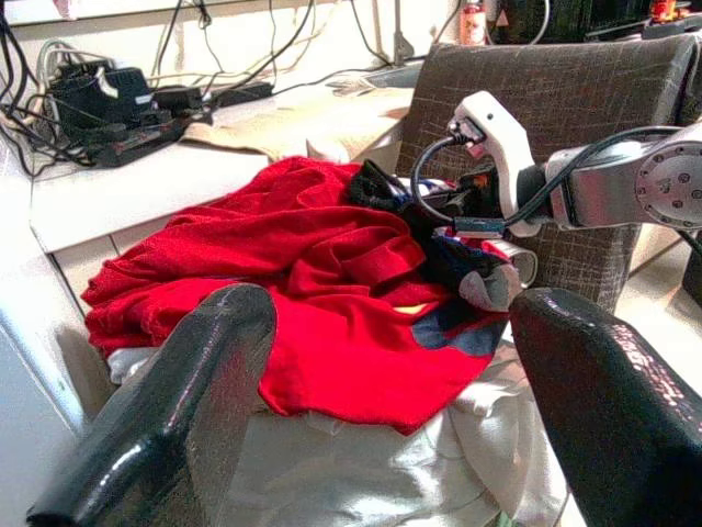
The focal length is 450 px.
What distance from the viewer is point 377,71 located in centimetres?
107.0

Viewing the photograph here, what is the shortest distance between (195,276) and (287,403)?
0.516 ft

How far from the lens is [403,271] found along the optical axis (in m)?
0.35

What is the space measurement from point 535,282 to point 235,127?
1.806 feet

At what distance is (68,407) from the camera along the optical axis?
0.32 meters

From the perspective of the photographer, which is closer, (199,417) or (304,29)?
(199,417)

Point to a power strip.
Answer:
(138, 138)

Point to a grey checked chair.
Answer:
(570,88)

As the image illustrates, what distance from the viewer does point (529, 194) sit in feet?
1.05

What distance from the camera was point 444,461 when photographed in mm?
315

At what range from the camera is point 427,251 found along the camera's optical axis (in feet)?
1.25

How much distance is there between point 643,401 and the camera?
6.1 centimetres

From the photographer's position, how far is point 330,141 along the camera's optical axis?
625 mm

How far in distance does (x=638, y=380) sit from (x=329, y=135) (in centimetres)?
61.4

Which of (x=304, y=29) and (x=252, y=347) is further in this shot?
(x=304, y=29)

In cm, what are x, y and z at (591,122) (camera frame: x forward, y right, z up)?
(45.5, 25.0, 15.8)

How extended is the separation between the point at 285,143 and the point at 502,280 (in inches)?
14.98

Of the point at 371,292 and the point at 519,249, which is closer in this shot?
the point at 371,292

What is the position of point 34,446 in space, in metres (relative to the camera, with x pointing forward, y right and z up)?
(0.314, -0.231, -0.125)
